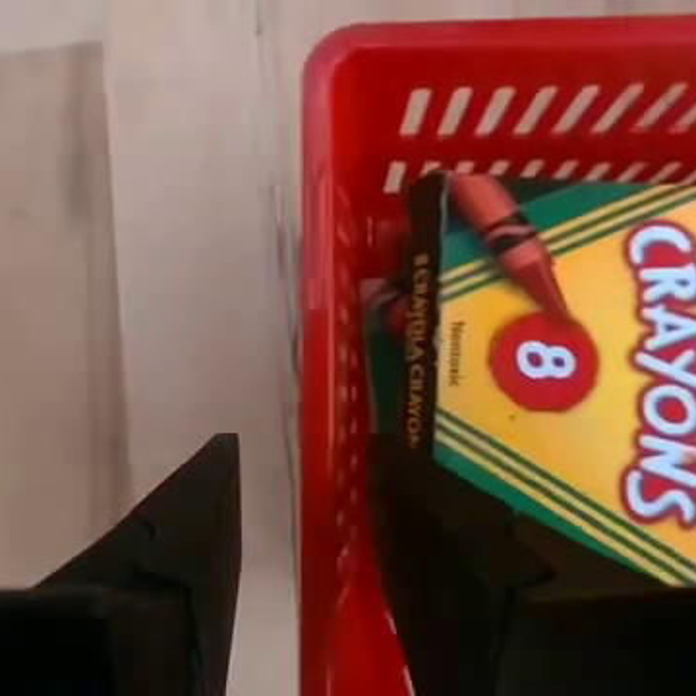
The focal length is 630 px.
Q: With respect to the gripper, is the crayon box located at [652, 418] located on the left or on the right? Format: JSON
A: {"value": "right"}
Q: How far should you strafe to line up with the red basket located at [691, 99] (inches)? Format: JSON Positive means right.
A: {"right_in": 2.4}
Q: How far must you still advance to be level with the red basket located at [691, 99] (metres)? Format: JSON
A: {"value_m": 0.016}
